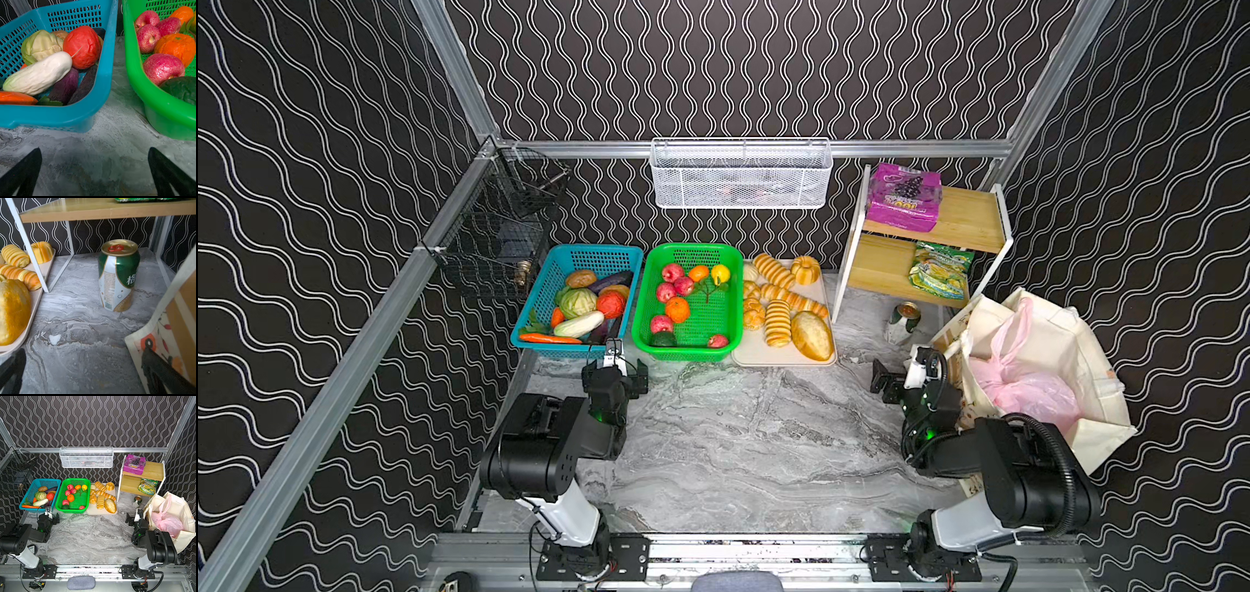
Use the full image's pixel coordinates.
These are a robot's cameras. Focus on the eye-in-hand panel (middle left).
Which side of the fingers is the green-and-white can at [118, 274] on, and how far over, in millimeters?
53 mm to the right
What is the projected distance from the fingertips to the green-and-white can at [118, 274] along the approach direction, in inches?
3.9 in
